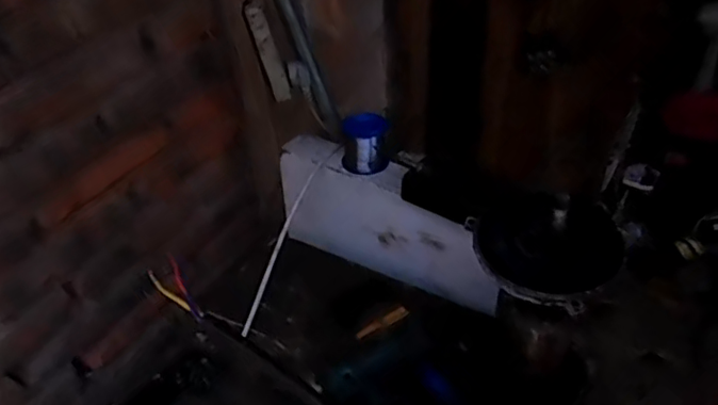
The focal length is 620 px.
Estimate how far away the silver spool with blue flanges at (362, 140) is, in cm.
85.5
